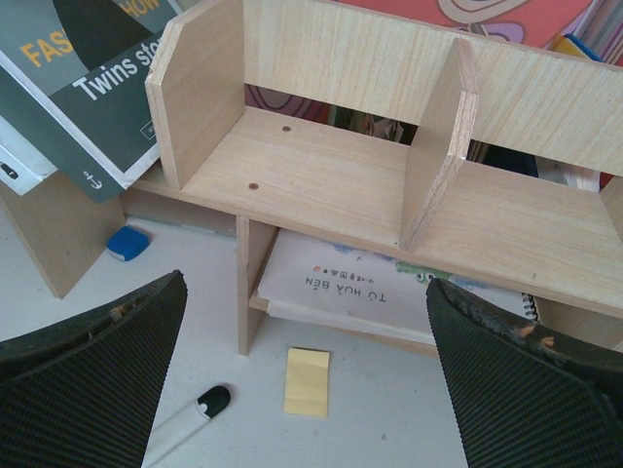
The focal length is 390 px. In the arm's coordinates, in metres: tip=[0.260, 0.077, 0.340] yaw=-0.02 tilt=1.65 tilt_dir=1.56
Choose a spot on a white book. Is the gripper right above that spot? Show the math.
White book: pixel (360, 283)
Where the gripper would land: (287, 380)
Gap right in the picture ≈ 0.078 m
Gap up in the picture ≈ 0.159 m
Picture right, in the arm's axes = (cos(yaw), sin(yaw)) = (cos(-0.02), sin(-0.02)) = (1.000, -0.020)
Picture up, in the arm's axes = (-sin(yaw), cos(yaw)) = (0.020, 1.000)
Move = gap right * picture right + gap up * picture up = 0.078 * (1.000, -0.020) + 0.159 * (0.020, 1.000) = (0.081, 0.157) m
Target = tip + move = (0.260, 0.077) + (0.081, 0.157) = (0.341, 0.234) m
Distance to move = sqrt(0.081^2 + 0.157^2) = 0.177 m
Lined up (within 0.02 m)? 0.177 >= 0.02, so no
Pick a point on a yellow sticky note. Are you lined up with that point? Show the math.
Yellow sticky note: pixel (309, 383)
Where the gripper would land: (287, 380)
Gap right in the picture ≈ 0.041 m
Gap up in the picture ≈ 0.107 m
Picture right, in the arm's axes = (cos(yaw), sin(yaw)) = (cos(-0.02), sin(-0.02)) = (1.000, -0.020)
Picture up, in the arm's axes = (-sin(yaw), cos(yaw)) = (0.020, 1.000)
Move = gap right * picture right + gap up * picture up = 0.041 * (1.000, -0.020) + 0.107 * (0.020, 1.000) = (0.043, 0.106) m
Target = tip + move = (0.260, 0.077) + (0.043, 0.106) = (0.303, 0.183) m
Distance to move = sqrt(0.043^2 + 0.106^2) = 0.114 m
Lined up (within 0.02 m)? 0.114 >= 0.02, so no
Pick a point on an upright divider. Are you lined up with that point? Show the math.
Upright divider: pixel (438, 146)
Where the gripper would land: (287, 380)
Gap right in the picture ≈ 0.087 m
Gap up in the picture ≈ 0.130 m
Picture right, in the arm's axes = (cos(yaw), sin(yaw)) = (cos(-0.02), sin(-0.02)) = (1.000, -0.020)
Picture up, in the arm's axes = (-sin(yaw), cos(yaw)) = (0.020, 1.000)
Move = gap right * picture right + gap up * picture up = 0.087 * (1.000, -0.020) + 0.130 * (0.020, 1.000) = (0.090, 0.128) m
Target = tip + move = (0.260, 0.077) + (0.090, 0.128) = (0.350, 0.205) m
Distance to move = sqrt(0.090^2 + 0.128^2) = 0.156 m
Lined up (within 0.02 m)? 0.156 >= 0.02, so no
